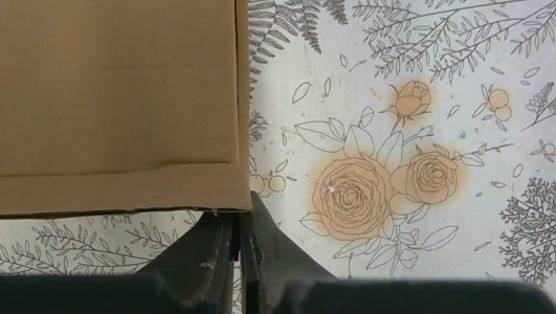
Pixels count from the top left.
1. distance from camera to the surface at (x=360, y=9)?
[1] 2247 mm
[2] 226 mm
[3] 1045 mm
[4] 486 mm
2
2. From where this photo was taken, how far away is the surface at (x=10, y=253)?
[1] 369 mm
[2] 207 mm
2
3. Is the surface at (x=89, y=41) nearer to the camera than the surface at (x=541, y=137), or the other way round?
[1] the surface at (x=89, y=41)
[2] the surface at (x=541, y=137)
1
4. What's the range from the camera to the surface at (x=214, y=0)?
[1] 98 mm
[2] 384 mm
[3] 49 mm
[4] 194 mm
4
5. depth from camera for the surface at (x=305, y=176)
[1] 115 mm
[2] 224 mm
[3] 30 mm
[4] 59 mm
2
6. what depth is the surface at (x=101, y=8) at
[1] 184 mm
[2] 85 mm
1
